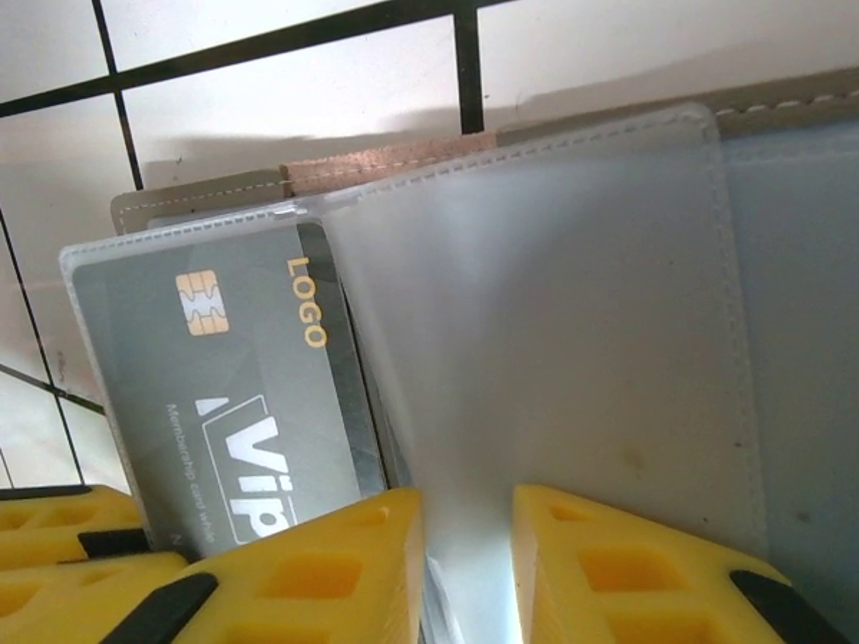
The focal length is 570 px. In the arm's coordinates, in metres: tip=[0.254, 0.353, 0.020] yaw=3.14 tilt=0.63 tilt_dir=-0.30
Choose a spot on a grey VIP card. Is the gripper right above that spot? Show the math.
Grey VIP card: at (221, 339)
Where the gripper would land: (471, 514)
Offset right in the picture ≈ -0.044 m
Offset up in the picture ≈ 0.027 m
Picture right, in the arm's axes = (cos(yaw), sin(yaw)) = (cos(3.14), sin(3.14)) = (-1.000, 0.002)
Picture up, in the arm's axes = (-sin(yaw), cos(yaw)) = (-0.002, -1.000)
Move = offset right · picture right + offset up · picture up = -0.044 · (-1.000, 0.002) + 0.027 · (-0.002, -1.000) = (0.044, -0.027) m
Target = tip + move = (0.254, 0.353) + (0.044, -0.027) = (0.298, 0.326) m
Distance to move = √(0.044² + (-0.027)²) = 0.052 m
Lined up (within 0.02 m)? 0.052 ≥ 0.02, so no
